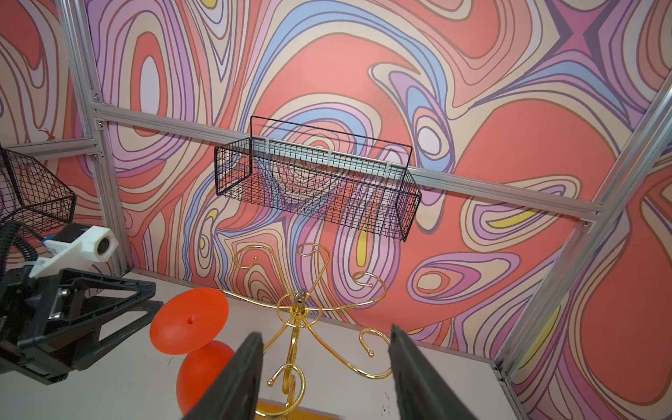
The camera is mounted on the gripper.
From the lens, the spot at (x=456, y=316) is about 26.7 in away.
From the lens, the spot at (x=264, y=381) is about 21.0 in away.
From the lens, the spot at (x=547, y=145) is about 19.7 in away.
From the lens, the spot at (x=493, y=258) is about 23.9 in away.
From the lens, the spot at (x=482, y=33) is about 18.4 in away.
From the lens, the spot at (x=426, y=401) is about 2.5 in away.
